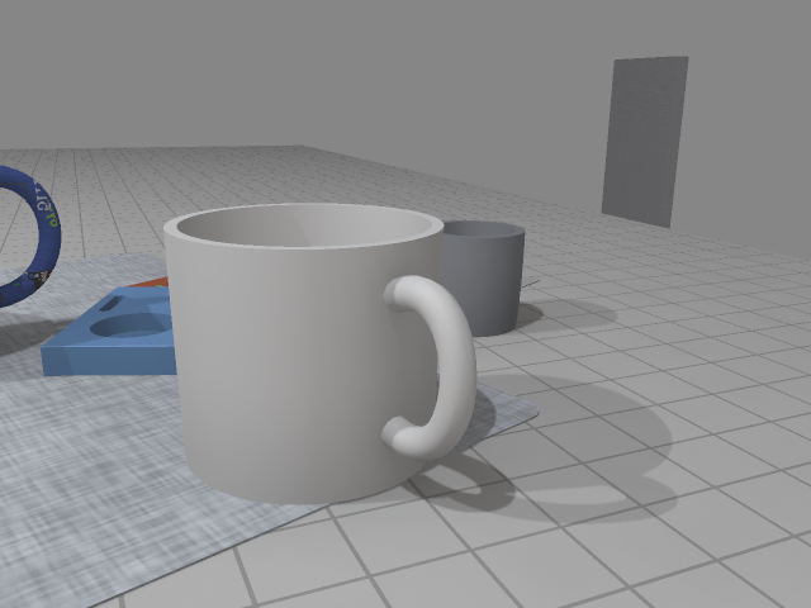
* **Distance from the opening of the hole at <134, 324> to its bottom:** 0.9 centimeters
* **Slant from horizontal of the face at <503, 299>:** 87°
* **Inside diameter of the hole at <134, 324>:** 3.8 centimeters
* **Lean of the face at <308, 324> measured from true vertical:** 1°
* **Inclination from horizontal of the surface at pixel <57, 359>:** 90°
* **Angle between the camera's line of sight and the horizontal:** 16°
